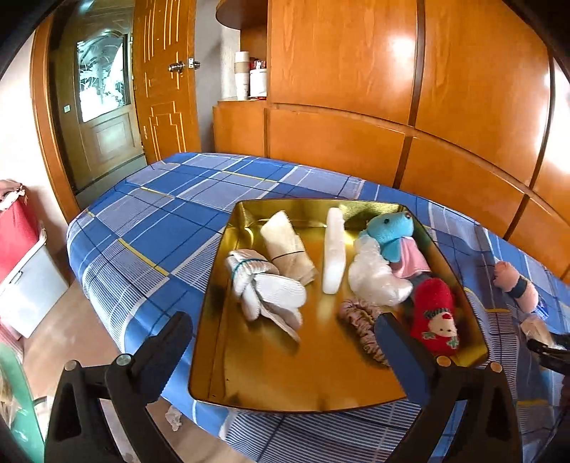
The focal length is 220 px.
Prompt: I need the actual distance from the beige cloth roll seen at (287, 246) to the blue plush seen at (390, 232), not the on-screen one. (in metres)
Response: Roughly 0.138 m in a straight line.

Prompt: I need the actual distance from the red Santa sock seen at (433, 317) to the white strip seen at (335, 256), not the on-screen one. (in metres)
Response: Roughly 0.129 m in a straight line.

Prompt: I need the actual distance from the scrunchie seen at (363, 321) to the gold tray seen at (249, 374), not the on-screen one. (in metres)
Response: Roughly 0.126 m in a straight line.

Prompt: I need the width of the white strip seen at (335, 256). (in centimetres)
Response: It measures about 2.5 cm.

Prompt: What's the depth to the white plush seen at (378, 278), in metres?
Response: 0.220 m.

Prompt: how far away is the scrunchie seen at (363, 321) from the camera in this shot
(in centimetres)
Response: I'd estimate 20.8 cm.

